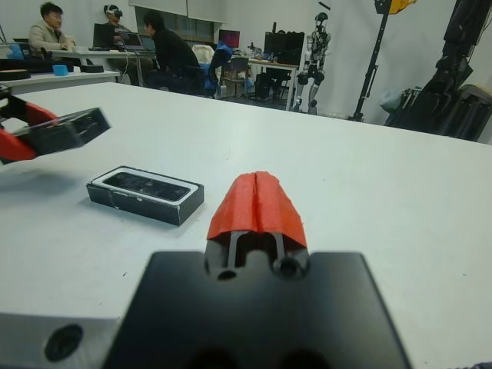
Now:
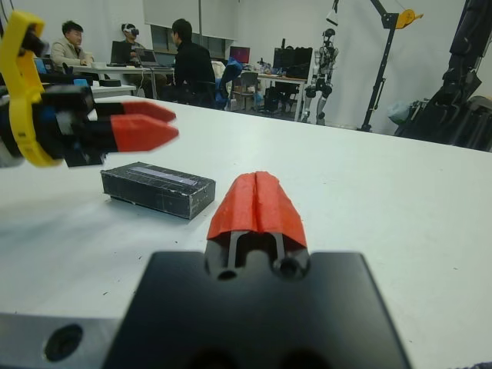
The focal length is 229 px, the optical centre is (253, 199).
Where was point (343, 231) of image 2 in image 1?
[343, 233]
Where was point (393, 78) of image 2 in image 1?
[385, 65]
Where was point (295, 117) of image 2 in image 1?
[287, 104]
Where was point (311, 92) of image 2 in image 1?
[303, 79]
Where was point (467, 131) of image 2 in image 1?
[457, 120]
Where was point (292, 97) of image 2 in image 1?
[284, 84]
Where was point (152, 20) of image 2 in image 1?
[136, 2]
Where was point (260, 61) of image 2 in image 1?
[250, 46]
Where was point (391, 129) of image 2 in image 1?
[383, 118]
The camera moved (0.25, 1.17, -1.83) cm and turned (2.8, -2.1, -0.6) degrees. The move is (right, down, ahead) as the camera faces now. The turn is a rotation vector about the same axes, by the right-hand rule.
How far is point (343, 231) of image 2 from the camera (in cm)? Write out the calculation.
Match in image 1: (343, 233)
Lens distortion: small
Corrected for the turn = (343, 233) rotated by (-2.8, 2.1, 0.6) degrees = (353, 246)
Parallax in y = 246 - 231 = 15 px
Pixels from centre = 246 - 199 = 47 px
Depth = (focal length * move down - pixels from centre * move ahead) / parallax = (229 * 1.17 - 47 * (-1.83)) / 15 = (267.93 - (-86.01)) / 15 = 353.94 / 15 = 23.6 cm
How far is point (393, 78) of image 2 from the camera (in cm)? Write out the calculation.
Match in image 1: (385, 65)
Lens distortion: small
Corrected for the turn = (385, 65) rotated by (-2.8, 2.1, 0.6) degrees = (394, 78)
Parallax in x = 394 - 393 = 1 px, too small to triangulate
Estimated depth ~ 247.5 cm
